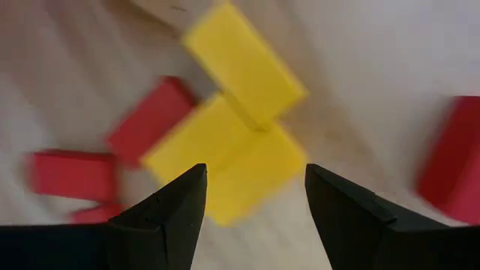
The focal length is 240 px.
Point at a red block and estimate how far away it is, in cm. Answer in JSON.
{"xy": [169, 103], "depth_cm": 14.4}
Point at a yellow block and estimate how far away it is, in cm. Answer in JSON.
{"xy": [223, 41], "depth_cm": 11.7}
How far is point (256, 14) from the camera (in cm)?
14.1
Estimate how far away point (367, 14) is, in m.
0.133
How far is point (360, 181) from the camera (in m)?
0.152
